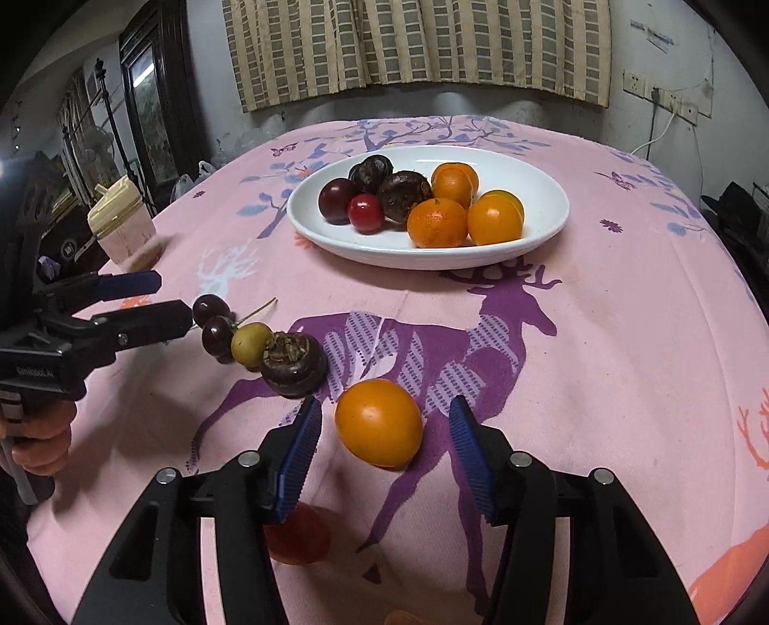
Ignoring horizontal offset, is the orange at pixel (378, 417) down or up from the red fruit at pixel (364, 211) in the frame? down
depth check: moving the dark rough-topped round fruit at pixel (404, 189) to the orange at pixel (378, 417), does it go closer to the camera or farther from it? closer
Horizontally in the photo, is the path from the red fruit at pixel (364, 211) to the white plate at pixel (546, 203) to the right or to the left? right
Keeping the white plate at pixel (546, 203) where it is, which way must the dark rough-topped round fruit at pixel (404, 189) be moved to reach it, right or left? right
Is the orange at pixel (378, 417) narrow enough to be grasped by fingers that can open only to 16 millimetres? no
To place the white plate at pixel (546, 203) at the orange at pixel (378, 417), which direction across the image would it travel, left or right? left
